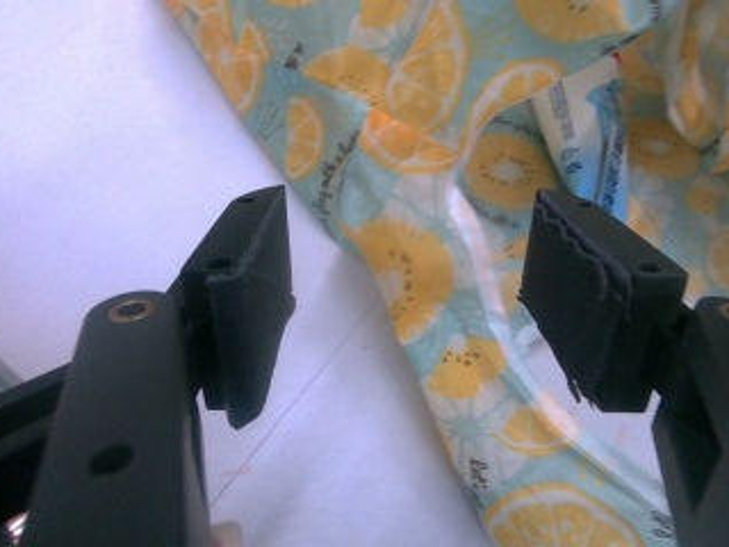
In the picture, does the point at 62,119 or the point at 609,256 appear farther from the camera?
the point at 62,119

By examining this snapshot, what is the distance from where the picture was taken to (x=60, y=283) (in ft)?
0.610

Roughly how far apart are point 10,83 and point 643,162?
307mm

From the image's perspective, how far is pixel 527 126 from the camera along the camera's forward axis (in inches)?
9.99

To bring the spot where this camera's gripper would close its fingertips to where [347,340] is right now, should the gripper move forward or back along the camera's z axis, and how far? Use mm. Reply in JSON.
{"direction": "forward", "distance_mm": 89}

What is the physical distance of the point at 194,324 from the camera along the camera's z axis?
8.1 centimetres

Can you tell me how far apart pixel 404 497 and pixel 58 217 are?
0.170 meters

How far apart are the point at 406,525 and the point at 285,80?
185 mm

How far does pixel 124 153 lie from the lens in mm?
213

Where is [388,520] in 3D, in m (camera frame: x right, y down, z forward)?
(0.008, 0.087, 0.173)

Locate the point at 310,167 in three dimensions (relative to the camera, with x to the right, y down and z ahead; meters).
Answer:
(-0.023, -0.045, 0.211)

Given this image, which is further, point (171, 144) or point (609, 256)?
point (171, 144)

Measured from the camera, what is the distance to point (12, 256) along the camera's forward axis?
18.7 centimetres

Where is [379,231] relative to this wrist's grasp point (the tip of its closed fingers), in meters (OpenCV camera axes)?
(-0.002, -0.011, 0.077)

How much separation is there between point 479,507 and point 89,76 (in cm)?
24.5

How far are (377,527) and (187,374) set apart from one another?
0.129 m

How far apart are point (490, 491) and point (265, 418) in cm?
8.3

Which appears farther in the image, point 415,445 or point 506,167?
point 506,167

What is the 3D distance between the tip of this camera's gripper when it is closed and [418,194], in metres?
0.072

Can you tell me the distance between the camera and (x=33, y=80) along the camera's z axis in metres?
0.221

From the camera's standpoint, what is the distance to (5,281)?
18.3 centimetres

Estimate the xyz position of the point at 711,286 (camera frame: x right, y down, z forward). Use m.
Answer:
(0.172, 0.006, 0.239)

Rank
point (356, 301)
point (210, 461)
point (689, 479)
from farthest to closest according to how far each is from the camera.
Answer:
1. point (356, 301)
2. point (210, 461)
3. point (689, 479)

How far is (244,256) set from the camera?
0.281ft

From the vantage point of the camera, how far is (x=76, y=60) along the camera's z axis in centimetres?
22.9

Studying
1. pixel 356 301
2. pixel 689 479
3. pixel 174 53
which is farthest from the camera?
pixel 174 53

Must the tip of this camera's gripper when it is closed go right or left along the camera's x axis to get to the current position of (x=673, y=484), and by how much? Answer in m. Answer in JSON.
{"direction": "right", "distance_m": 0.038}
